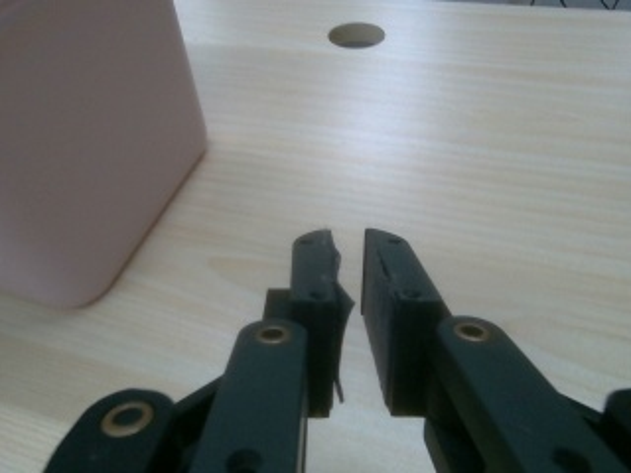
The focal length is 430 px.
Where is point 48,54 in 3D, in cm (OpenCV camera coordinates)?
(-9.6, -6.6, 15.1)

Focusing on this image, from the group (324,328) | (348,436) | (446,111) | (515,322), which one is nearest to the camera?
(324,328)

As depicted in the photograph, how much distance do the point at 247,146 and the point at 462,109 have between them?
0.495 feet

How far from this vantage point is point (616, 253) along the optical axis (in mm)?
218

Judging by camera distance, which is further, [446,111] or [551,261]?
[446,111]

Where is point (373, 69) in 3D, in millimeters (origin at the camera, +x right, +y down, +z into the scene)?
(46, -131, 338)

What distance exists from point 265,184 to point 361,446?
15.6cm

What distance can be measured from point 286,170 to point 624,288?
0.618 ft

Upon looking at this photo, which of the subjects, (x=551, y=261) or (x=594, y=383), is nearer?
(x=594, y=383)

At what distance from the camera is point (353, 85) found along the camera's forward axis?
1.067ft

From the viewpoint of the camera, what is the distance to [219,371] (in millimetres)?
189

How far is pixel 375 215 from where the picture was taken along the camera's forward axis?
0.794 ft

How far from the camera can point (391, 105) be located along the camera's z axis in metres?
0.307

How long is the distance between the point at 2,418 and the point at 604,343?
0.860 feet

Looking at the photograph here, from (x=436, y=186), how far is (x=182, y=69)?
0.516ft

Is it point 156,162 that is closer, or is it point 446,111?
point 156,162

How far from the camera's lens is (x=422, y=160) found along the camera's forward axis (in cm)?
26.9

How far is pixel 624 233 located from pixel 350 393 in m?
0.167

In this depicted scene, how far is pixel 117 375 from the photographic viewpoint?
0.190 m

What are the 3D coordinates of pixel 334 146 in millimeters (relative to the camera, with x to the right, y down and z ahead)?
(12, -59, 281)

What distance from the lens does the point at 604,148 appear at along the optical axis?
267 mm

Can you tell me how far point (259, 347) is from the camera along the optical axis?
6.2cm

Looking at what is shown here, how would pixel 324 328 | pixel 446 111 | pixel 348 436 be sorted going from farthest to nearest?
pixel 446 111 > pixel 348 436 > pixel 324 328
